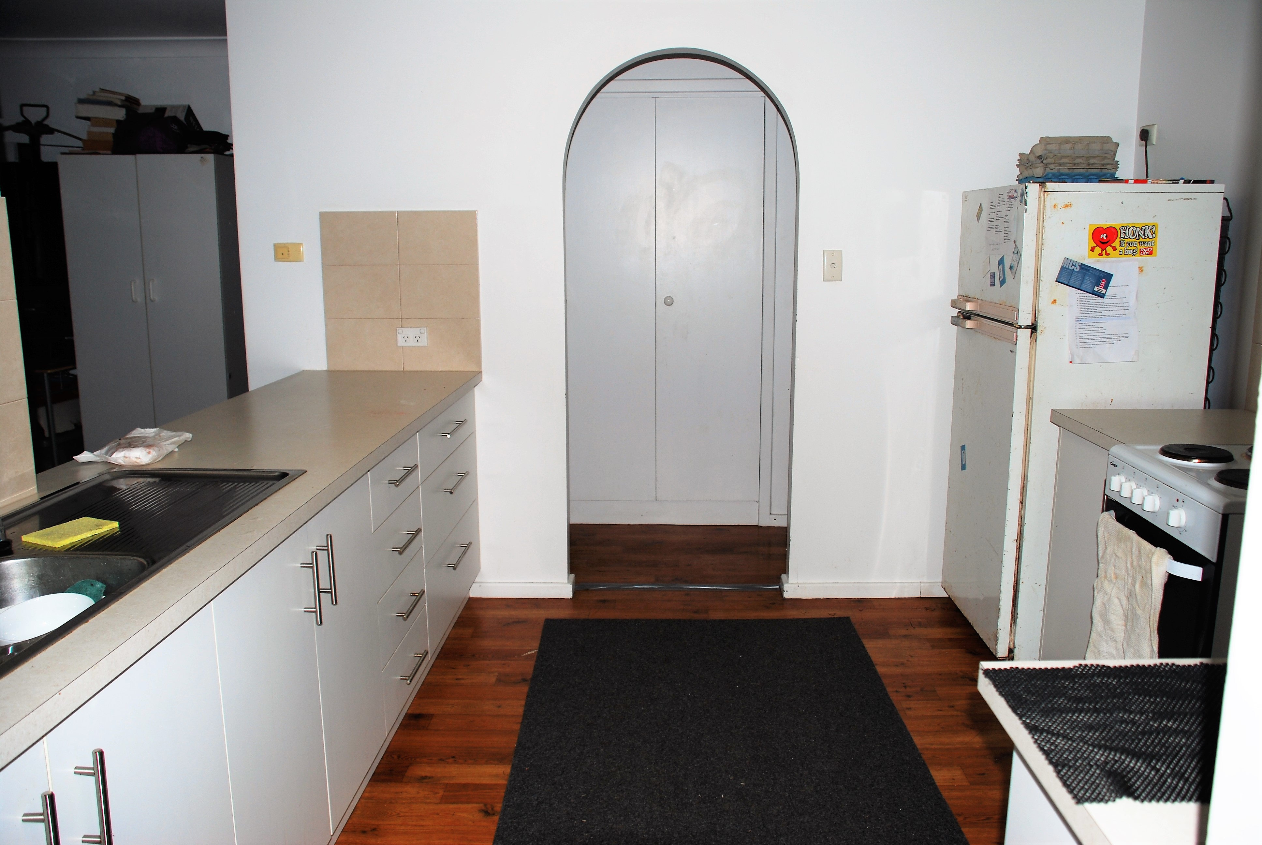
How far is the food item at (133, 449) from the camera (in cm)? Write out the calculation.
Endpoints: (74, 458), (191, 435)
Physical size ≈ 29.1 cm
Size in pixels = √((191 − 74)² + (458 − 435)²) = 119 px
Focal length ≈ 1050 px
Distance from the camera = focal length × physical size ÷ size in pixels = 1050 × 29.1 ÷ 119 = 256.8 cm
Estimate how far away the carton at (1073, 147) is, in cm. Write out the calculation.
Endpoints: (1032, 146), (1118, 144)
Physical size ≈ 27.8 cm
Size in pixels = √((1118 − 1032)² + (146 − 144)²) = 86 px
Distance from the camera = focal length × physical size ÷ size in pixels = 1050 × 27.8 ÷ 86 = 339.4 cm
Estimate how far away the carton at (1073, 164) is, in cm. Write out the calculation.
Endpoints: (1017, 166), (1116, 160)
Physical size ≈ 32.7 cm
Size in pixels = √((1116 − 1017)² + (166 − 160)²) = 99 px
Distance from the camera = focal length × physical size ÷ size in pixels = 1050 × 32.7 ÷ 99 = 346.8 cm
